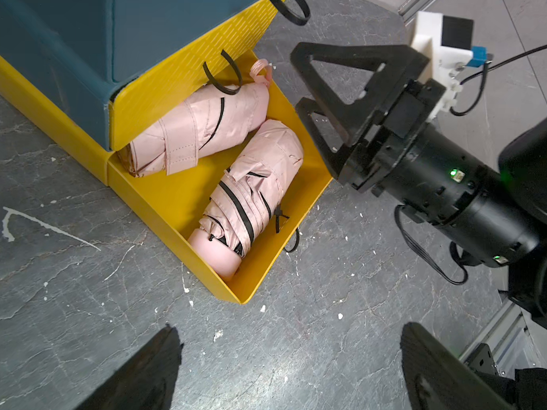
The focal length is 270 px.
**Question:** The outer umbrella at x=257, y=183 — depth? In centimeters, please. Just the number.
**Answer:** 27.3

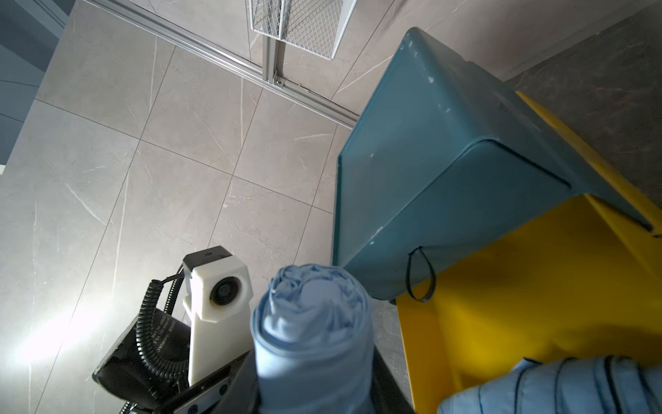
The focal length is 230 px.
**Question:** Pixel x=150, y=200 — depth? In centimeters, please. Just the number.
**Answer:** 61.9

